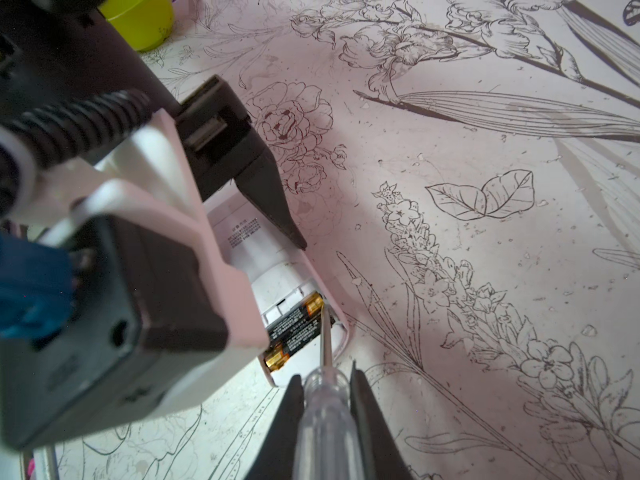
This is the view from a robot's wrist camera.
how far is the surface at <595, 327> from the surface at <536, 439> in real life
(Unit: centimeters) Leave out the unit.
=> 6.0
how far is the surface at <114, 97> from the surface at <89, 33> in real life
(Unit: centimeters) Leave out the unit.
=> 4.3
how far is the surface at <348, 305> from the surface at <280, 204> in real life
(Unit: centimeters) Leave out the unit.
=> 7.4
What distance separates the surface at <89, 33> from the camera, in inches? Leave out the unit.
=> 3.8
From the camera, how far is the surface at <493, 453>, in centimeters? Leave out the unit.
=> 12.7
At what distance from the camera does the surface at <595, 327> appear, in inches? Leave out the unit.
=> 5.3
